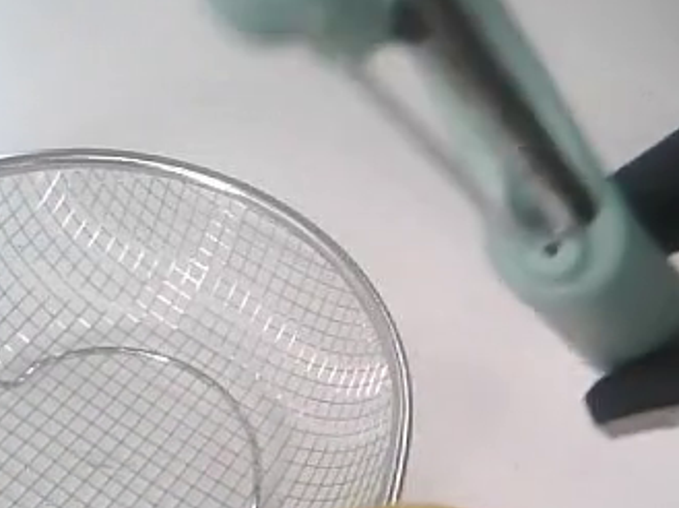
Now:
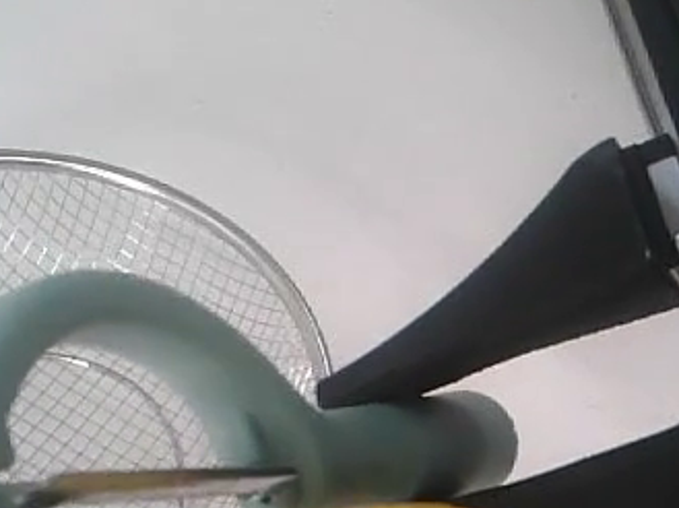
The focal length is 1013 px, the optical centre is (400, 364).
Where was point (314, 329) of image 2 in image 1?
[391, 329]
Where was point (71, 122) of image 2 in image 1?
[150, 121]
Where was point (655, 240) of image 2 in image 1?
moved
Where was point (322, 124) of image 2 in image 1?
[395, 122]
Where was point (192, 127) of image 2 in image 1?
[267, 125]
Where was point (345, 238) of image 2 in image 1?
[418, 236]
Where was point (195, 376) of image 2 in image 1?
moved
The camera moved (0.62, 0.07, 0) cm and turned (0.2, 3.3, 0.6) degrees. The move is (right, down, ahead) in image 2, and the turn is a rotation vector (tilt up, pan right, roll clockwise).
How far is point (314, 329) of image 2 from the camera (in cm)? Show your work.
Same point in image 1: (391, 329)
Lens distortion: small
Corrected for the turn = (391, 329) rotated by (-0.2, -3.3, -0.6) degrees = (332, 333)
Parallax in x = 332 - 314 = 18 px
Pixels from centre = 332 - 400 = -68 px
Depth = (focal length * move right - pixels from centre * move ahead) / parallax = (1013 * 0.62 - (-68) * 0) / 18 = (628.06 - 0) / 18 = 628.06 / 18 = 34.9 cm
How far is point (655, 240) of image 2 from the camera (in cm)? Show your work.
Same point in image 1: it moved, so can't triangulate
Estimated depth ≈ 15.7 cm
